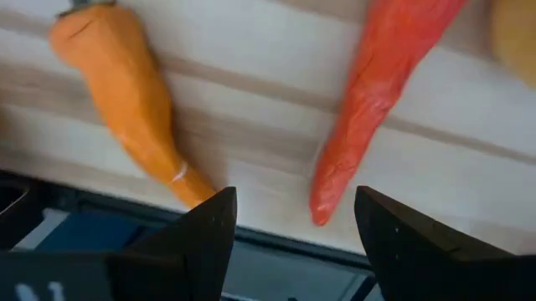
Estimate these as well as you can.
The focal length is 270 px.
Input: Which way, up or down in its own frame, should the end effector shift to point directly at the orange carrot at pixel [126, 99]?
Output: Up
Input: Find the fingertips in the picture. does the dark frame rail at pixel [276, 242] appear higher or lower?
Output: Lower
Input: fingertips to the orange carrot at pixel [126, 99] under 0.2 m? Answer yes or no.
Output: Yes
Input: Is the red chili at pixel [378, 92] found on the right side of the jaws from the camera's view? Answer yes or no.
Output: Yes
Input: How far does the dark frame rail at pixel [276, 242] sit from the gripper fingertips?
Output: 107 mm
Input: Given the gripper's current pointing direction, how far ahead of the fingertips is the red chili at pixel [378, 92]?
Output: 25 mm
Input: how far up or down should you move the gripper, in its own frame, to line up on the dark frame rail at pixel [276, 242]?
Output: Down: 80 mm
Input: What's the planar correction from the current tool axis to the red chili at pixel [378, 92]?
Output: Right: 37 mm / up: 38 mm
